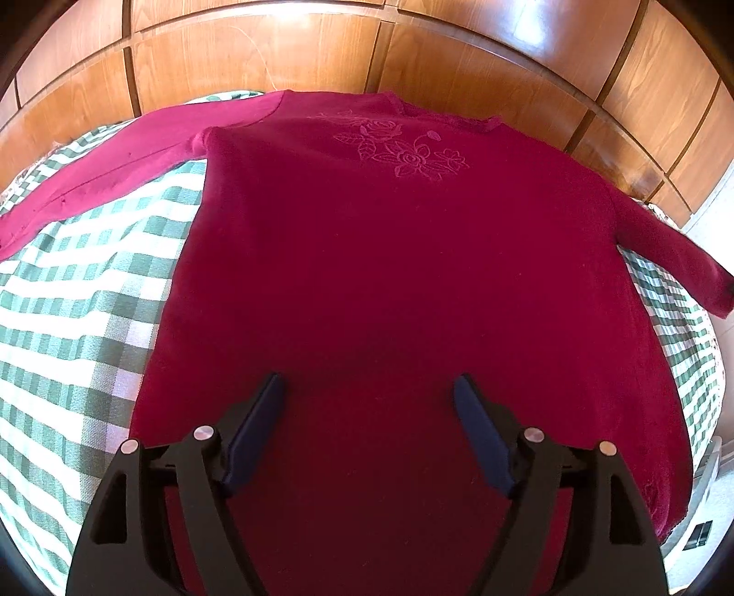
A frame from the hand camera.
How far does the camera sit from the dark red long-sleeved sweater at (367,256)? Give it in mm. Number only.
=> 148
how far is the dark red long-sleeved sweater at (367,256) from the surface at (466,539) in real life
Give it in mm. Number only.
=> 147
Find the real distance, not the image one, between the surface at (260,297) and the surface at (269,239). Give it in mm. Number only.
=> 34
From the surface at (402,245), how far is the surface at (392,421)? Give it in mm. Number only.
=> 94
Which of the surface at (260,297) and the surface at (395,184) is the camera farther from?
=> surface at (395,184)
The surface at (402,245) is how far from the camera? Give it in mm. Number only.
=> 156
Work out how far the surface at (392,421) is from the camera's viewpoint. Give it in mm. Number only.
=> 111
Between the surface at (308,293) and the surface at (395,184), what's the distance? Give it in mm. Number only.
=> 103
